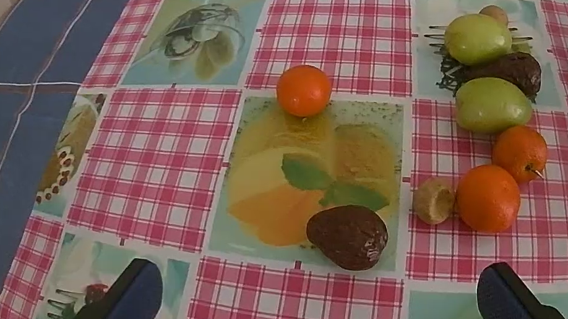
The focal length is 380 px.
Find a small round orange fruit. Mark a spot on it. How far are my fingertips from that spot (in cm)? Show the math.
Where the fingertips would meet: pixel (315, 249), depth ≈ 13.1 cm
Small round orange fruit: pixel (301, 88), depth ≈ 24.2 cm
Ahead = object depth − fingertip depth = 24.2 − 13.1 = 11.1 cm
Right of the fingertips ≈ -0.9 cm
Down from the fingertips ≈ -7.5 cm
Total distance = √(ahead² + right² + down²) = √(11.1² + (-0.9)² + (-7.5)²) = 13.4 cm
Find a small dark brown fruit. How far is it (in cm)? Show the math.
Pixel: (352, 235)
Edge pixels: (322, 211), (379, 257)
Span in pixels = √((379 − 322)² + (257 − 211)²) = 73 px
True span ≈ 3.9 cm
Distance from the camera = focal length × true span ÷ span in pixels = 380 × 3.9 ÷ 73 = 20.3 cm
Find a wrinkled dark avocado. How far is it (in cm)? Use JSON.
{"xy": [518, 68], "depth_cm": 22.6}
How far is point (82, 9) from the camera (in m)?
0.373
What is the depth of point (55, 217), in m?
0.245
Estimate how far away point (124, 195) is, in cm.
24.8
